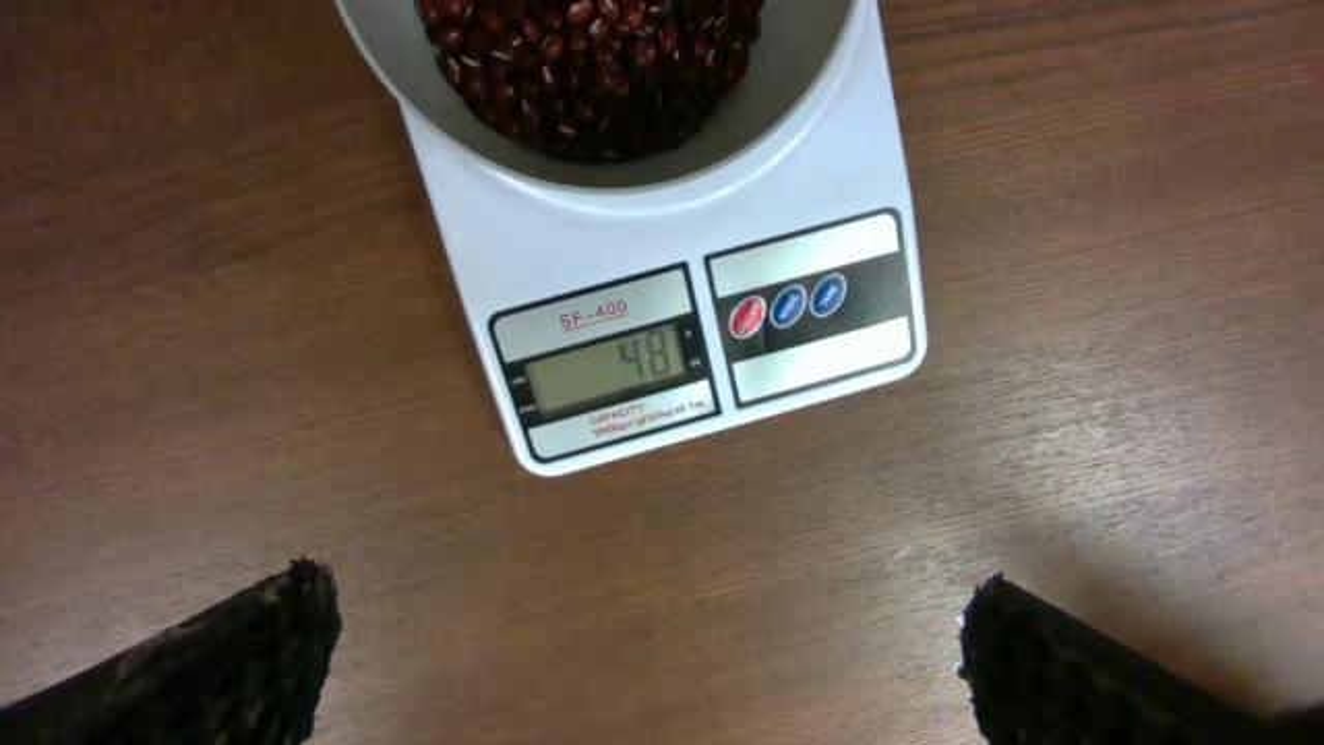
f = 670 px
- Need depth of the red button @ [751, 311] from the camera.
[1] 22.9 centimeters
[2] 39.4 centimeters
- [1] 22.9 centimeters
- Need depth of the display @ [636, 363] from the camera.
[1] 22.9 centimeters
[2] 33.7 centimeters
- [1] 22.9 centimeters
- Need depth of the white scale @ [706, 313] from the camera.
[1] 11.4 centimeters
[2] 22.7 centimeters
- [2] 22.7 centimeters
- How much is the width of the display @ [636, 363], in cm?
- 1.9 centimeters
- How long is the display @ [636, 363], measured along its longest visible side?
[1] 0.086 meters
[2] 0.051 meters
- [2] 0.051 meters
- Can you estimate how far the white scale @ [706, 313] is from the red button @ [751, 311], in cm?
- 1.6 centimeters
